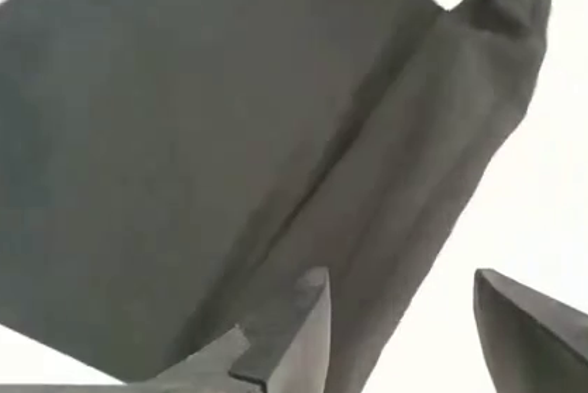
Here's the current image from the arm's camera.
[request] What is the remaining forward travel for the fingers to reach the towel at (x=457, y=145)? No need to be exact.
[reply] 0.13m
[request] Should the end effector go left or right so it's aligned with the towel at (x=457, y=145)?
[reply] right
